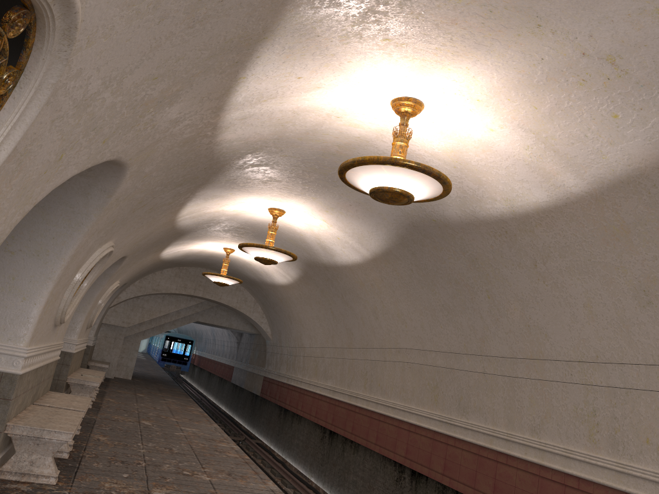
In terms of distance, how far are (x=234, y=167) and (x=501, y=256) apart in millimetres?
3391

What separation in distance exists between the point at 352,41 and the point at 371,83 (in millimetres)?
771

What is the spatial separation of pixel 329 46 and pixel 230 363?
77.0 feet

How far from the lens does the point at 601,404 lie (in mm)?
5826

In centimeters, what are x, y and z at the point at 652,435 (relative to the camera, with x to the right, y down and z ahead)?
(297, 173, 525)

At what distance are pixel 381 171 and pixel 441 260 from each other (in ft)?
11.4

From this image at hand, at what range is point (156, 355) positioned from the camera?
1647 inches

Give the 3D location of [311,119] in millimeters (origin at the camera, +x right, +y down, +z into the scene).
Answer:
(-182, -1259, 5652)

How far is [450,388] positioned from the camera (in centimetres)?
854

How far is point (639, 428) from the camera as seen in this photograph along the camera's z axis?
17.7 ft

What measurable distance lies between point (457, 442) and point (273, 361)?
11259 millimetres

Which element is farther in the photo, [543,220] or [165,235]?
[165,235]

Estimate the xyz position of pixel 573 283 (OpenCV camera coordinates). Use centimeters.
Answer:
(253, 38, 591)

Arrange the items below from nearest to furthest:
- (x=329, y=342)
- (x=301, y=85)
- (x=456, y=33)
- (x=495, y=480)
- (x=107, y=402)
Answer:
(x=456, y=33) < (x=301, y=85) < (x=495, y=480) < (x=107, y=402) < (x=329, y=342)

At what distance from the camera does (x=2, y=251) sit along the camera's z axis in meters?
5.44

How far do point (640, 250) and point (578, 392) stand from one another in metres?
1.90

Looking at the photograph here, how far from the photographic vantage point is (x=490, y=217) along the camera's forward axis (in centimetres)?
641

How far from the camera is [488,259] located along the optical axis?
697 centimetres

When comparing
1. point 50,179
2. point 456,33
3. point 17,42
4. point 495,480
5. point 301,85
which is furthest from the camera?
point 495,480

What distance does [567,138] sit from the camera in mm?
4771

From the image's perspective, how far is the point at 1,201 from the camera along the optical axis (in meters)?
2.79

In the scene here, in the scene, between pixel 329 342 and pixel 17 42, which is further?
pixel 329 342

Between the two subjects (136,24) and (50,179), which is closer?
(136,24)
